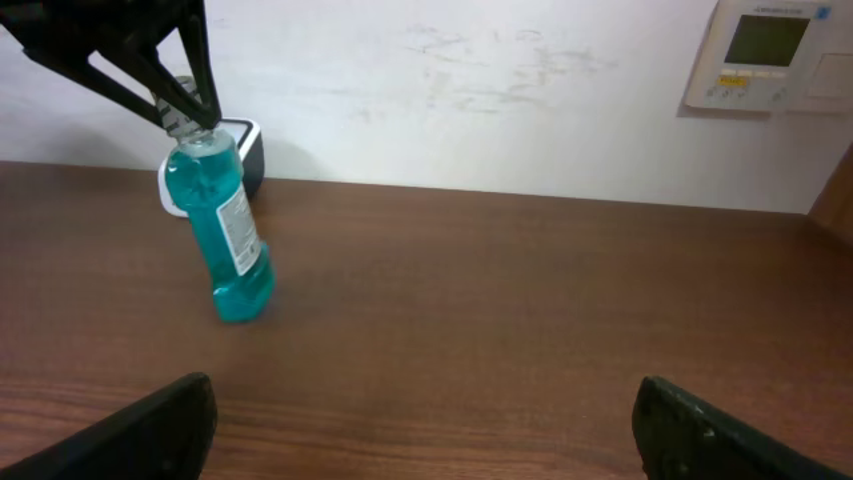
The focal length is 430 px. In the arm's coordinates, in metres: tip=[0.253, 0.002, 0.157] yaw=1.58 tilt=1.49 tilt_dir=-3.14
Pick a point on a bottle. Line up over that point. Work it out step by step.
Bottle: at (203, 166)
Where the gripper would land: below the image
Gap right in the image ~ -0.141 m
Gap up in the image ~ 0.198 m
Image right, in the arm's axes = (cos(yaw), sin(yaw)) = (cos(1.58), sin(1.58)) = (-0.009, 1.000)
Image up, in the arm's axes = (-sin(yaw), cos(yaw)) = (-1.000, -0.009)
Move = gap right * image right + gap up * image up = -0.141 * (-0.009, 1.000) + 0.198 * (-1.000, -0.009) = (-0.197, -0.143) m
New position = tip + move = (0.253, 0.002) + (-0.197, -0.143) = (0.056, -0.141) m
Length of the move = sqrt((-0.197)**2 + (-0.143)**2) = 0.243 m
Lined up already (within 0.02 m)? 0.243 >= 0.02, so no
